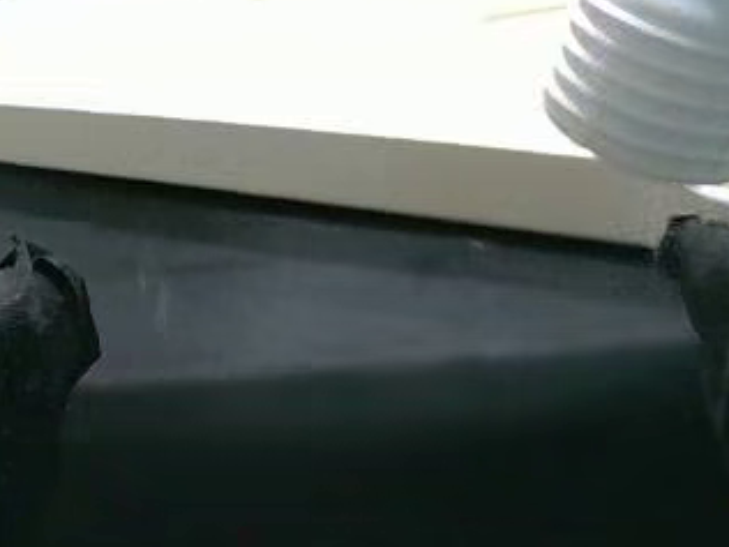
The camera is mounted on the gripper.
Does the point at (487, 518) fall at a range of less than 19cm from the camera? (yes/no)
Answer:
No
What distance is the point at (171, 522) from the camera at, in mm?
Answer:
269mm.
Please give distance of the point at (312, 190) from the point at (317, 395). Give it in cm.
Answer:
approx 10.6cm
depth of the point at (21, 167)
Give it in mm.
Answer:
Depth: 412mm.
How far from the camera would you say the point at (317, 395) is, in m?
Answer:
Maybe 0.262m.
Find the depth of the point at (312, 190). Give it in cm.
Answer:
Maybe 34.7cm.
